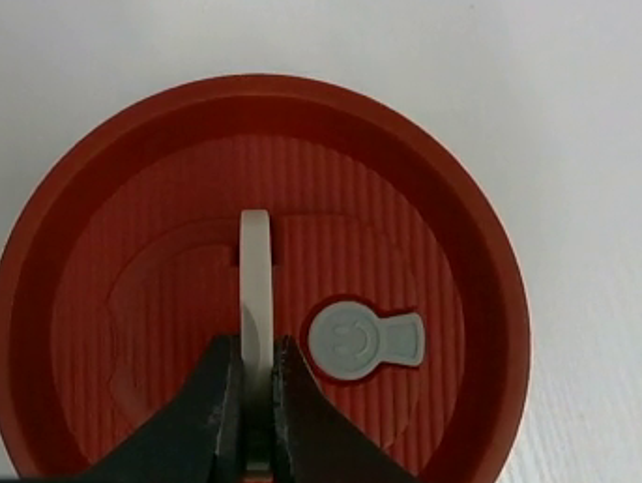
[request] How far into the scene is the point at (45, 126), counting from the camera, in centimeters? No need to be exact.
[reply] about 26 cm
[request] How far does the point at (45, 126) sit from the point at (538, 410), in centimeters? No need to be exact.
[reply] about 21 cm
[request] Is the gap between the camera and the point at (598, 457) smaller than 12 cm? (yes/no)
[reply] no
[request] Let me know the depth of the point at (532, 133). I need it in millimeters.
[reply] about 305 mm
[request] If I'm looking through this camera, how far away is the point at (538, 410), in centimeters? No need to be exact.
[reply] about 29 cm
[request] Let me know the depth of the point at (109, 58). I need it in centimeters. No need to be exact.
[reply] about 27 cm
